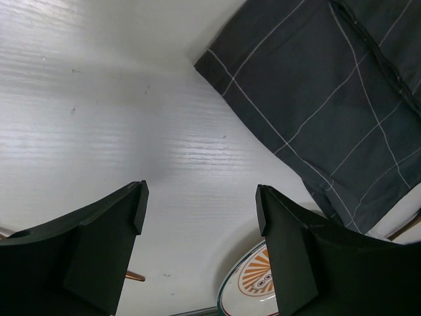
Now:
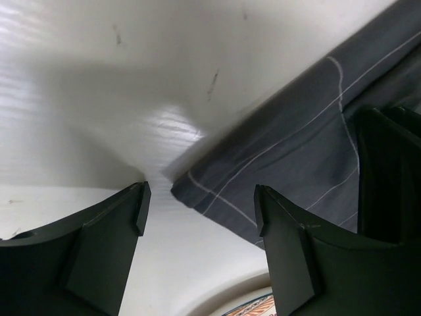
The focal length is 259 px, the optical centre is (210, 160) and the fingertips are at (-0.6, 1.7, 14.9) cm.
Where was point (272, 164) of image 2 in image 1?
[276, 52]
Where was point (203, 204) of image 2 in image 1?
[222, 84]
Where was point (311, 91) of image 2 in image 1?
out of view
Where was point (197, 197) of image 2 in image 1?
[216, 73]
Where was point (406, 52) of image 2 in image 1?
out of view
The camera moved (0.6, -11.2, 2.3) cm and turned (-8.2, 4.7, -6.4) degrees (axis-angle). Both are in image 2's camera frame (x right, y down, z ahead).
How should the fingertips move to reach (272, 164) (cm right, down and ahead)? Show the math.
Same point in image 1: (276, 52)
Lens distortion: small
With the camera's turn undone = (276, 52) rotated by (8.2, -4.7, 6.4) degrees = (272, 16)
Parallax in y = 16 − 164 = -148 px
Pixels from centre = 16 − 160 = -144 px
Depth = (focal length × move down − pixels from centre × move ahead) ÷ parallax = (259 × (-11.2) − (-144) × 2.3) ÷ (-148) = (-2900.8 − (-331.2)) ÷ (-148) = -2569.6 ÷ (-148) = 17.4 cm
Right of the camera = (x − centre x) × depth ÷ focal length = (272 − 210) × 17.4 ÷ 259 = 4.2 cm
Down from the camera = (y − centre y) × depth ÷ focal length = (164 − 160) × 17.4 ÷ 259 = 0.3 cm
Offset = (right, down, depth) − fingertips = (4.2, 0.3, 17.4) − (-0.6, 1.7, 14.9) = (4.8, -1.4, 2.5) cm
Between the fingers? no
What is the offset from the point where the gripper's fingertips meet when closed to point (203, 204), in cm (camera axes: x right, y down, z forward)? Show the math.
Same point in image 1: (222, 84)
Lens distortion: small
With the camera's turn undone = (222, 84) rotated by (8.2, -4.7, 6.4) degrees = (212, 43)
Parallax in y = 43 − 204 = -161 px
Pixels from centre = 43 − 160 = -117 px
Depth = (focal length × move down − pixels from centre × move ahead) ÷ parallax = (259 × (-11.2) − (-117) × 2.3) ÷ (-161) = (-2900.8 − (-269.1)) ÷ (-161) = -2631.7 ÷ (-161) = 16.3 cm
Right of the camera = (x − centre x) × depth ÷ focal length = (203 − 210) × 16.3 ÷ 259 = -0.4 cm
Down from the camera = (y − centre y) × depth ÷ focal length = (204 − 160) × 16.3 ÷ 259 = 2.8 cm
Offset = (right, down, depth) − fingertips = (-0.4, 2.8, 16.3) − (-0.6, 1.7, 14.9) = (0.2, 1.1, 1.4) cm
Between the fingers? maybe
